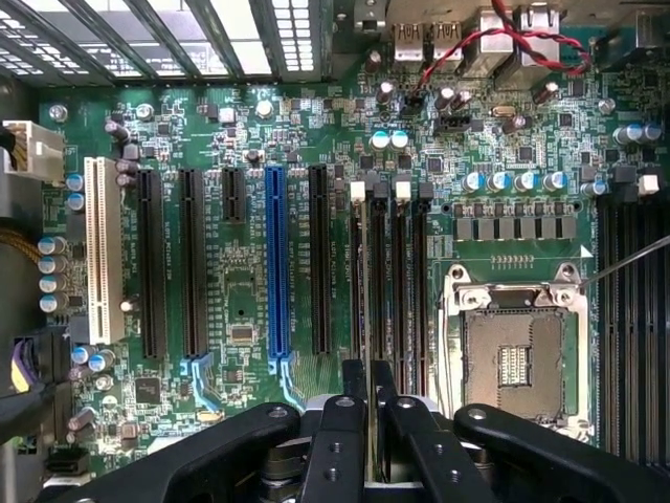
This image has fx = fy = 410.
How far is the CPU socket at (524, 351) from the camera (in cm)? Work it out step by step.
Real span ≈ 7.8 cm
Endpoints: (436, 353), (589, 350)
Apparent span = √((589 − 436)² + (353 − 350)²) = 153 px
Distance from the camera = focal length × real span / apparent span = 410 × 7.8 / 153 = 20.9 cm
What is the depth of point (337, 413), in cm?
10.6
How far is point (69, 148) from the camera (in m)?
0.200
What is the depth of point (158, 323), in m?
0.198
